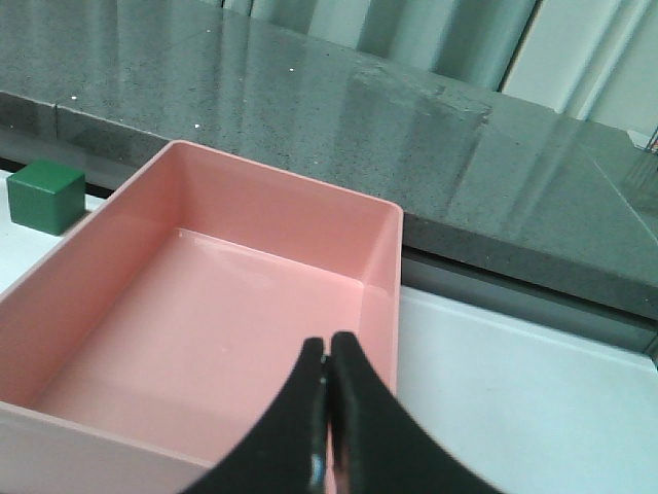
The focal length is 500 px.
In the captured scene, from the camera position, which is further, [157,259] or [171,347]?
[157,259]

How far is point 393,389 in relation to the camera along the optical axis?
0.31 m

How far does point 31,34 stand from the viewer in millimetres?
655

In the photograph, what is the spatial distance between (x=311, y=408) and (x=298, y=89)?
0.73 m

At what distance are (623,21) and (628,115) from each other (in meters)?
0.19

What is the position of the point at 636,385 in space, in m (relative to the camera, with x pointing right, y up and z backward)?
(0.329, -0.158, -0.539)

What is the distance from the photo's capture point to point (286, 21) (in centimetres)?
107.9

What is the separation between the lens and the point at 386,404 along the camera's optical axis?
0.272 ft

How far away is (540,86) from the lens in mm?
1070

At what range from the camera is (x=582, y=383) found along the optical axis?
1.704ft

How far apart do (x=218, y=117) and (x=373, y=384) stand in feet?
1.80

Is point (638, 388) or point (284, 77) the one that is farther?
point (284, 77)

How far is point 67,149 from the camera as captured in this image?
1.782ft

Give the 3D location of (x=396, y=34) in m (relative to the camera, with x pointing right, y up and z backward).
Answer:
(0.152, 0.432, -1.098)

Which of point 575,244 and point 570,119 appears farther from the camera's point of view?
point 570,119

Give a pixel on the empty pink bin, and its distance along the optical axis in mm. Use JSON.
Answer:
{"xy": [207, 310], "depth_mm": 462}

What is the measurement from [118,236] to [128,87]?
25.7 cm

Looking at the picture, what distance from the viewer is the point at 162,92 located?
613mm
